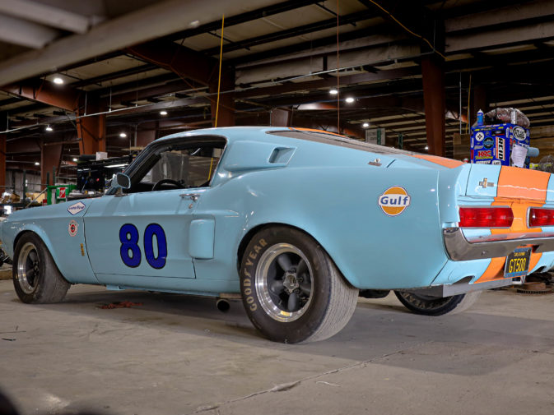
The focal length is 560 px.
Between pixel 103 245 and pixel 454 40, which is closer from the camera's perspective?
pixel 103 245

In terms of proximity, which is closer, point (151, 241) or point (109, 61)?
point (151, 241)

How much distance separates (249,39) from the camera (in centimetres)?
1337

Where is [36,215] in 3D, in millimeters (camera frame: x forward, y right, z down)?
(4934, -2115, 73)

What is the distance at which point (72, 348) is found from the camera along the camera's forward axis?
3190 mm

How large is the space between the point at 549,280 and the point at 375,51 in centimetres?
777

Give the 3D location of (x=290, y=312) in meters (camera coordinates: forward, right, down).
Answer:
(3.29, 0.08, 0.62)

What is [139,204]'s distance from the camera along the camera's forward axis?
4109mm

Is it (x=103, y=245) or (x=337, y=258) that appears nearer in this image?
(x=337, y=258)

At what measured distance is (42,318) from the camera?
419 centimetres

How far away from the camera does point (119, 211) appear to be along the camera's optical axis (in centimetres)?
424

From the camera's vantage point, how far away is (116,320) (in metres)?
4.08

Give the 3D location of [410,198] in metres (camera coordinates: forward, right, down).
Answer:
(2.72, 0.65, -0.04)

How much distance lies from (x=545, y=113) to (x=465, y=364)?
62.5 feet

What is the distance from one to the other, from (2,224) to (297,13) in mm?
8077

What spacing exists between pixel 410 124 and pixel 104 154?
1255 centimetres

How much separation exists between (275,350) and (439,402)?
1.09 metres

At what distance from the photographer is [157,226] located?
3.94 meters

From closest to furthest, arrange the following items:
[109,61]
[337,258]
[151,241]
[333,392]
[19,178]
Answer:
[333,392] < [337,258] < [151,241] < [109,61] < [19,178]

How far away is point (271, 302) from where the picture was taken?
3330mm

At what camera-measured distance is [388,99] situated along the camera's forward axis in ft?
59.1

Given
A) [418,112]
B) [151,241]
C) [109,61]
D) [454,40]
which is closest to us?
[151,241]

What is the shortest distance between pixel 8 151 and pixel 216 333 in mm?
29547
